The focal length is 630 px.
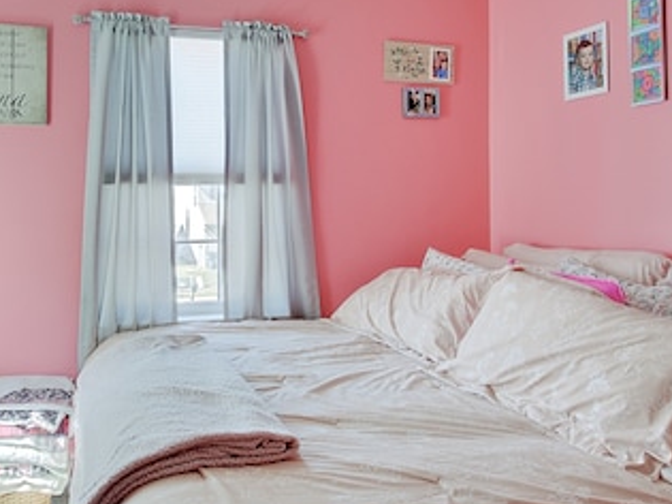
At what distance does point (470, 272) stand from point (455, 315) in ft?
1.51

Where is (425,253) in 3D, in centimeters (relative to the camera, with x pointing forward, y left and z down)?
(355, -48, -1)

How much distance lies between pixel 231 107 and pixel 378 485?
6.88 feet

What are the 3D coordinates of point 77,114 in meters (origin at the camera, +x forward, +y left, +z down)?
(2.81, 1.23, -0.65)

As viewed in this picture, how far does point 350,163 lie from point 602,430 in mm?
1976

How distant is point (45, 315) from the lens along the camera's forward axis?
2851mm

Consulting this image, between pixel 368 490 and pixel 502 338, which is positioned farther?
pixel 502 338

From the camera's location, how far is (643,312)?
198 centimetres

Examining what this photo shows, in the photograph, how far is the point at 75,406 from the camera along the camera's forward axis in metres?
2.47

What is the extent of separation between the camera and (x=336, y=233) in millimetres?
3389

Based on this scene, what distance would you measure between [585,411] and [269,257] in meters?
1.73

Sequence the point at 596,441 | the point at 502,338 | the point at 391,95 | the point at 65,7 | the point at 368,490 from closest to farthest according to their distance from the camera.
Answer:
the point at 368,490 → the point at 596,441 → the point at 502,338 → the point at 65,7 → the point at 391,95

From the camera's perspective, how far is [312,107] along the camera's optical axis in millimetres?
3257

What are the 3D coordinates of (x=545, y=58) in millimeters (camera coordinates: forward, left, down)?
(3247, -1049, -996)

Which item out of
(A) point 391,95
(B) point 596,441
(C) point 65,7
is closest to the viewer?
(B) point 596,441

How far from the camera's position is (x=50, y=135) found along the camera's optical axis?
9.12 feet

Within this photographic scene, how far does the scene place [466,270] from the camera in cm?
304

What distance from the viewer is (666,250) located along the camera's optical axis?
2719 millimetres

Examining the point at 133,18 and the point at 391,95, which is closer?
the point at 133,18

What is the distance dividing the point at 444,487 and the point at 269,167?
1983mm

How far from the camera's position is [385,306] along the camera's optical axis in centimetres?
292

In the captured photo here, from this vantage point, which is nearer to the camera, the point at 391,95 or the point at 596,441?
the point at 596,441

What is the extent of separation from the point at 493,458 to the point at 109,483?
0.92 m
